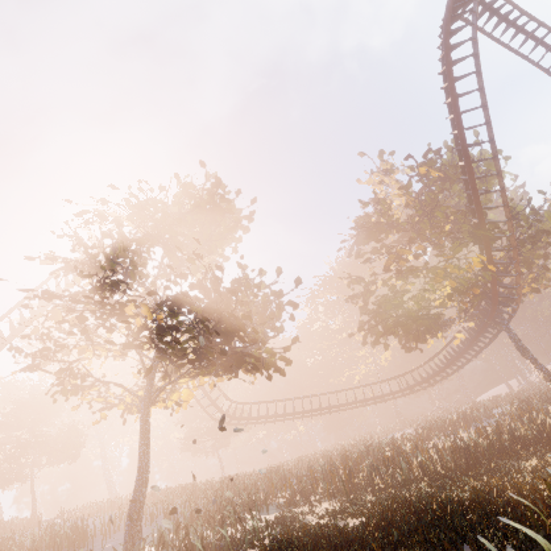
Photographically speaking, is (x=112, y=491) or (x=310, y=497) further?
(x=112, y=491)

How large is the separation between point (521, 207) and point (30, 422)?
150ft

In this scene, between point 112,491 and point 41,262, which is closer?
point 41,262

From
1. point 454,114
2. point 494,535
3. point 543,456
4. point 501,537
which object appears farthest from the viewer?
point 454,114

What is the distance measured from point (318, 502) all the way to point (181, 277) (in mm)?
12222

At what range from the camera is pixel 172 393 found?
864 inches

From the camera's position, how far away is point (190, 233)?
19.8 metres

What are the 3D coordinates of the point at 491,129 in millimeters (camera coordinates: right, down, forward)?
(11199, -7643, 21105)

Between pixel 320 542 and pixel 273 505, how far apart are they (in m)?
12.9

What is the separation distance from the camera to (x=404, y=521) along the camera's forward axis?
32.4ft

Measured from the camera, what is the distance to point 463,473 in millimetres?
16803

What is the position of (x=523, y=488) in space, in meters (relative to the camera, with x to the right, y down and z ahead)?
(6.81, 5.76, 11.91)

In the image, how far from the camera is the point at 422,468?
57.1 ft

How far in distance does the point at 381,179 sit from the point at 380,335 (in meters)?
14.9

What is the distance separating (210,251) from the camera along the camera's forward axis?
19.6 m

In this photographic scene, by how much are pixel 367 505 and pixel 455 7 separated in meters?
24.4

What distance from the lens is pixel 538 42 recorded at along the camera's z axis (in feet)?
88.6

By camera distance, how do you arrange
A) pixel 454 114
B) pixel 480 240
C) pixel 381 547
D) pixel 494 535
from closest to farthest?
pixel 494 535 < pixel 381 547 < pixel 454 114 < pixel 480 240

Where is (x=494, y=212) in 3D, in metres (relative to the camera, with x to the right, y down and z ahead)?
(40.60, -11.88, 76.35)

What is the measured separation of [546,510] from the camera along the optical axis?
7.16 m

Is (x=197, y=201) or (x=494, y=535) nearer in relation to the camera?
(x=494, y=535)

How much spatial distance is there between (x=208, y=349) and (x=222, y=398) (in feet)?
125

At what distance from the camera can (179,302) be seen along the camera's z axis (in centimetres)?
1576
